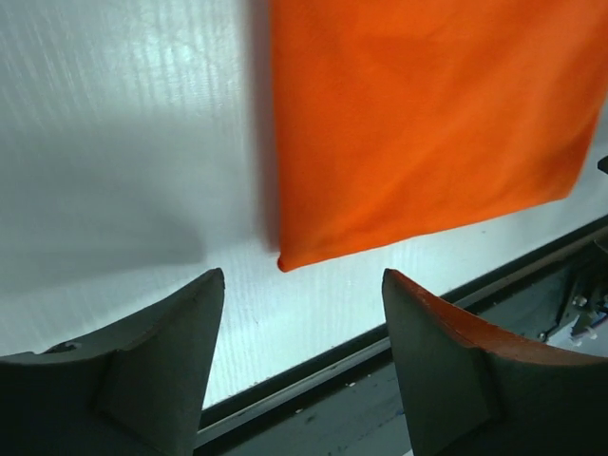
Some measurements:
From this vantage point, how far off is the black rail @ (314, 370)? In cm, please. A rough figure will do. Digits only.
23
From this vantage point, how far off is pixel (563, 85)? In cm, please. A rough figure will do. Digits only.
22
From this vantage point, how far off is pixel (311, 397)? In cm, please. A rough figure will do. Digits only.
24
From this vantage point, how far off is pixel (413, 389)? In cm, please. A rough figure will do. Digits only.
11
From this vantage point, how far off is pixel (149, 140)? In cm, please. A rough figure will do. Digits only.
13
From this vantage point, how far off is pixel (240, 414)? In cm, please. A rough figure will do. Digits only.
21
